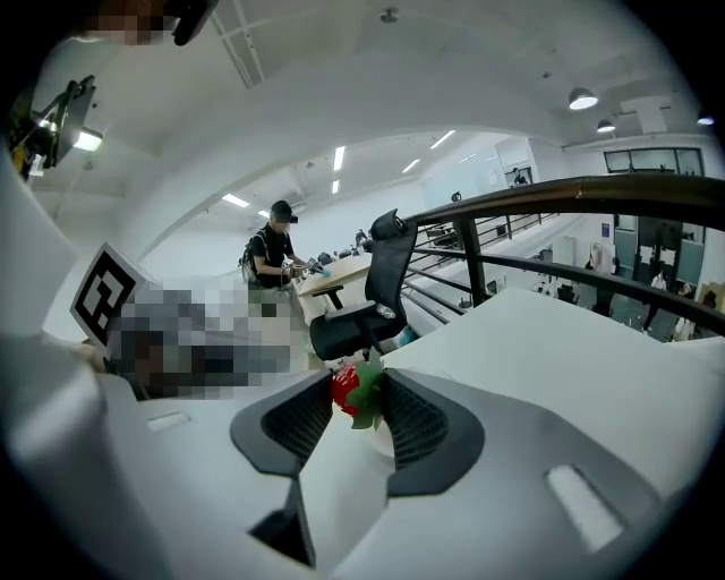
sensor-to-surface at (465, 337) distance - 30 centimeters
larger camera distance the surface at (452, 210) or the surface at (329, 130) - The surface at (329, 130)
depth reading for the surface at (224, 154) - 137 centimeters
